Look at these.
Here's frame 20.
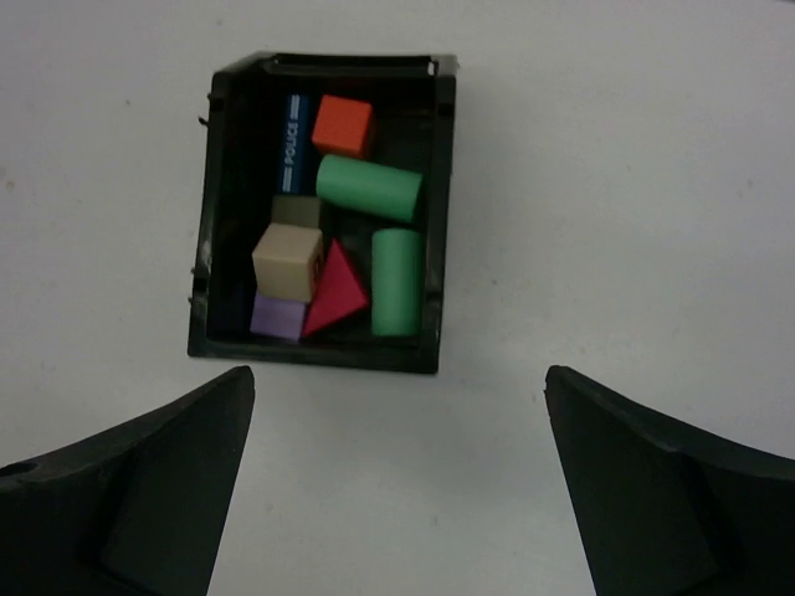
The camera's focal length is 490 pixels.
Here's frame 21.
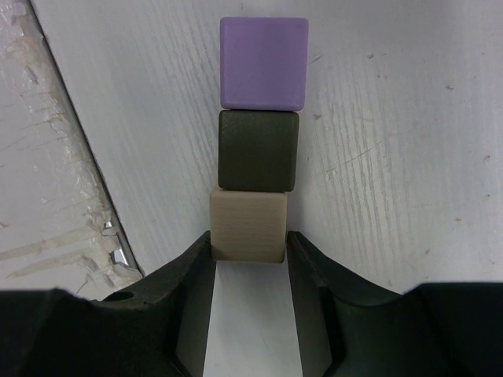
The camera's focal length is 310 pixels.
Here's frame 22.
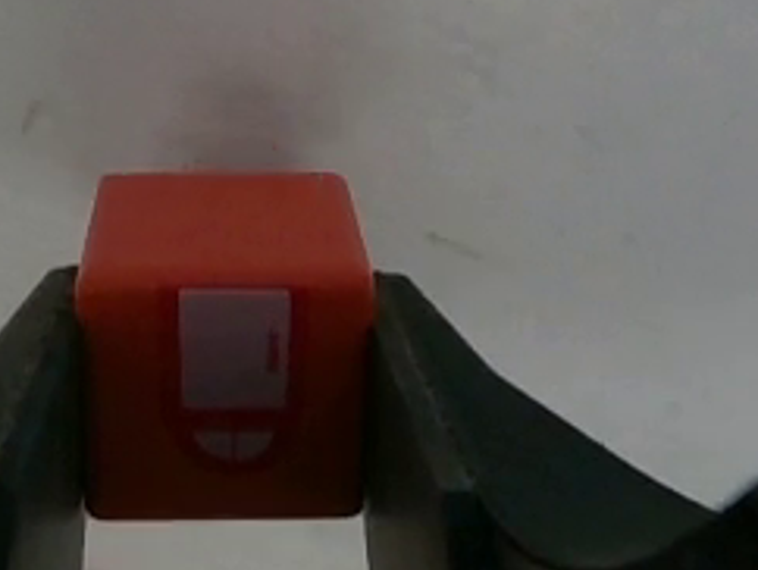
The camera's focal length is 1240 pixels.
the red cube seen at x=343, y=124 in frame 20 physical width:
3.0 cm
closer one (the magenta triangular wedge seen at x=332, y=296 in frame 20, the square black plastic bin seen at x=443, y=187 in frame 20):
The square black plastic bin
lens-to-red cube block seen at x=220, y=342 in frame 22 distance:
12.2 cm
